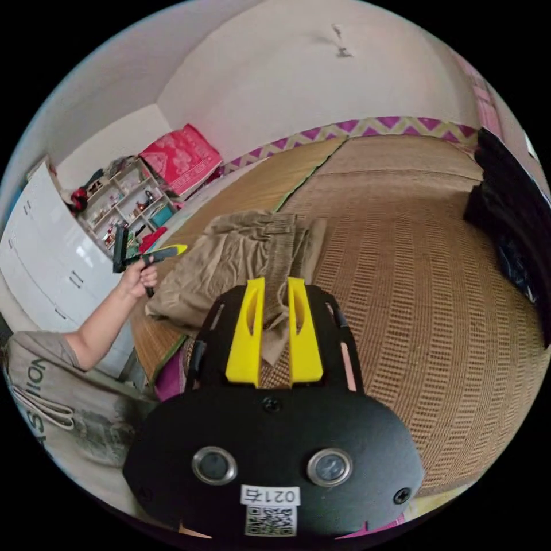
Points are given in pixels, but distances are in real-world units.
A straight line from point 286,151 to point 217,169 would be 5.4 ft long.
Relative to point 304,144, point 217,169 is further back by 3.1 ft.
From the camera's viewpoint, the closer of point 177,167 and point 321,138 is point 321,138.
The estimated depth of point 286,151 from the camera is 6.4 ft.
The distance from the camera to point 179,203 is 8.4 ft.
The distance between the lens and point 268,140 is 6.6 ft.
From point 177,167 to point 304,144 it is 7.3 ft.
